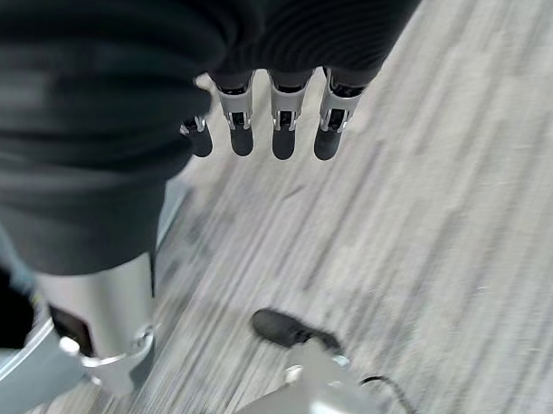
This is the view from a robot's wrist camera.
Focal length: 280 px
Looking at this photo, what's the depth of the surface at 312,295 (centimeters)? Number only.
60.2
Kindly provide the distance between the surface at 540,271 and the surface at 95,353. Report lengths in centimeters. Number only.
79.0
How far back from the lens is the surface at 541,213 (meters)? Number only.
0.625
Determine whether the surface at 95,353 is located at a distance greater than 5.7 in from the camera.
no
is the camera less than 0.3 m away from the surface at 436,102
no
